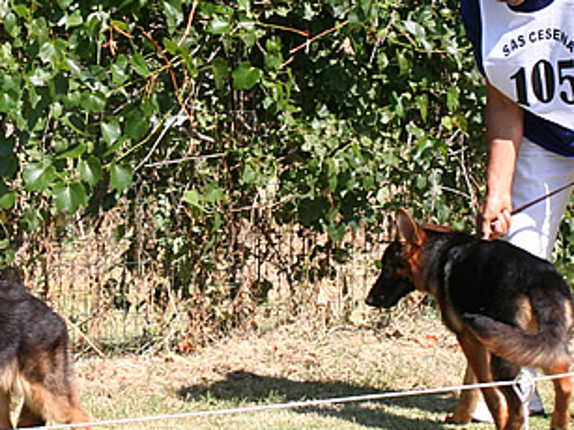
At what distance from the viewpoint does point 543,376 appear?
12.4 m

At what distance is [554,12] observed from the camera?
1282cm

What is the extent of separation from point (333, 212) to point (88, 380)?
1.92 m

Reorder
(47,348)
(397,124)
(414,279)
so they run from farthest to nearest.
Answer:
1. (397,124)
2. (414,279)
3. (47,348)

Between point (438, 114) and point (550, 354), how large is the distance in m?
5.29

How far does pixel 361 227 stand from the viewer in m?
17.6

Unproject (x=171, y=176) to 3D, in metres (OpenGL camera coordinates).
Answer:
(-0.70, 0.23, -16.66)

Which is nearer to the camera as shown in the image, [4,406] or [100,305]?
[4,406]

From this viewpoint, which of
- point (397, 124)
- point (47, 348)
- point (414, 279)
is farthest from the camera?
point (397, 124)

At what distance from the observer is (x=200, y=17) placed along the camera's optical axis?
51.9ft

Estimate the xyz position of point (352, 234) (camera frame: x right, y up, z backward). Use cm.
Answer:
(41, -12, -1750)

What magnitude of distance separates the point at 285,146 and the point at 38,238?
1.76 metres

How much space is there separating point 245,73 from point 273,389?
1833mm

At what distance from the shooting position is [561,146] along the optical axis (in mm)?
13362

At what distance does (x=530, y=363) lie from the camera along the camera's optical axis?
40.2 feet

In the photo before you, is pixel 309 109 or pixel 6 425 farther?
pixel 309 109

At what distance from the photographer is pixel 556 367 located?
12.4 meters

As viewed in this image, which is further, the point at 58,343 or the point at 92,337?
the point at 92,337

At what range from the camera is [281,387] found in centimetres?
1602

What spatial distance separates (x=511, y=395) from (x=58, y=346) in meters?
2.33

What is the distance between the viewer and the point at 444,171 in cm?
1763

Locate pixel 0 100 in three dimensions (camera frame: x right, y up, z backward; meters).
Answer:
(-1.52, 0.61, -14.63)

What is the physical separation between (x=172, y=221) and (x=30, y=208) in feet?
4.68
